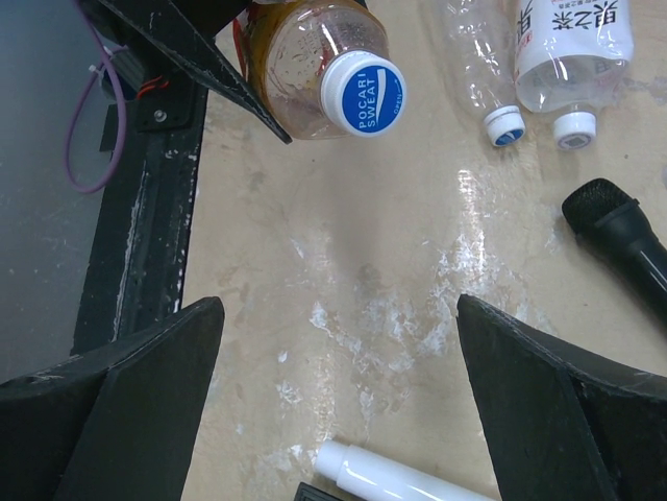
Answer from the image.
Advising a photographer using on-camera flash on two matching objects: which risks being underexposed, the bottle at (575, 46) or the white cap at (365, 88)? -> the bottle
Would it be a mistake to say the white cap at (365, 88) is farther from the camera than the bottle at (575, 46)? -> yes
If the white tube tows the bottle at (575, 46) behind it, which way is the pair heading in the image, left or right? -> left
If this photo were rotated a quarter turn counterclockwise, would the bottle at (575, 46) end up above or below the white tube? -> above
